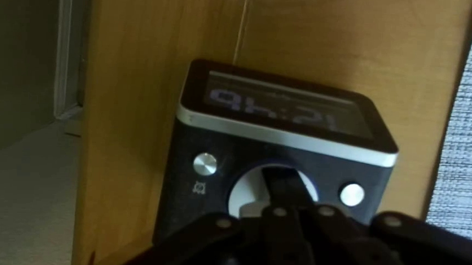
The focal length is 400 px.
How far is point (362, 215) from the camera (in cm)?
17.8
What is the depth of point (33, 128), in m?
0.719
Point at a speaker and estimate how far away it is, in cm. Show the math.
Position in the image: (275, 145)
Endpoints: (168, 149), (384, 189)
Size in pixels = √((384 − 168)² + (189 − 149)²) = 220 px
Actual size ≈ 9.5 cm
Depth = focal length × actual size / size in pixels = 400 × 9.5 / 220 = 17.3 cm
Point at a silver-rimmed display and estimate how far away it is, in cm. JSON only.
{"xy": [288, 108], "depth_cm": 18.7}
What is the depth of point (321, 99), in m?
0.204
